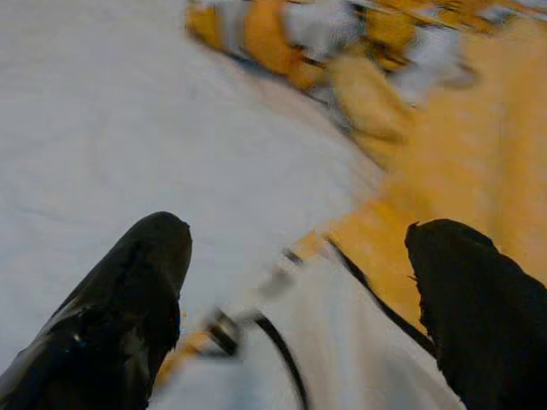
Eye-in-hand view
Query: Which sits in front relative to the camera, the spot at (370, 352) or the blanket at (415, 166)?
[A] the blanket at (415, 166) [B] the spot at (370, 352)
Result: B
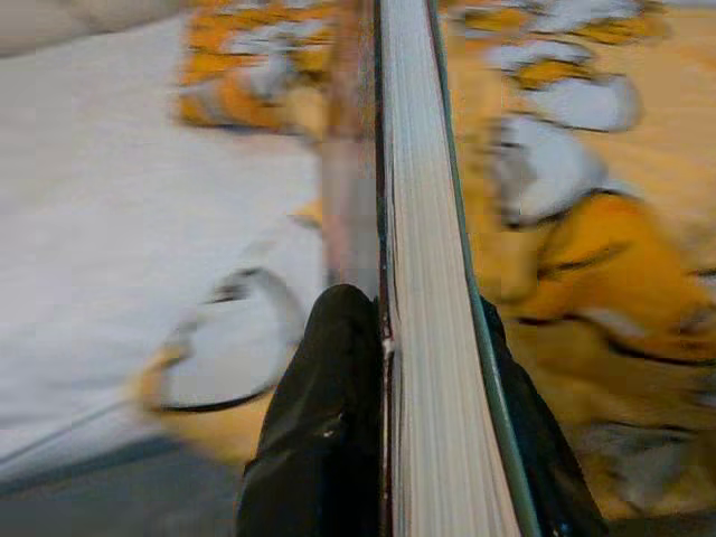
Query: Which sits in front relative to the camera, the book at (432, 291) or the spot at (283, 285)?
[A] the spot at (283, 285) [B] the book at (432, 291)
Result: B
